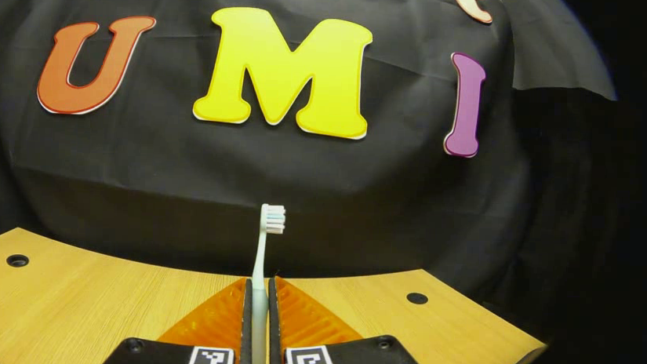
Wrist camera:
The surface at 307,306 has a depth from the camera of 4.2 inches.
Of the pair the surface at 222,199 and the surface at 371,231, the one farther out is the surface at 371,231.
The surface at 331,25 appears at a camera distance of 17.2 inches.
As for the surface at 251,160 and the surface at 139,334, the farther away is the surface at 251,160.
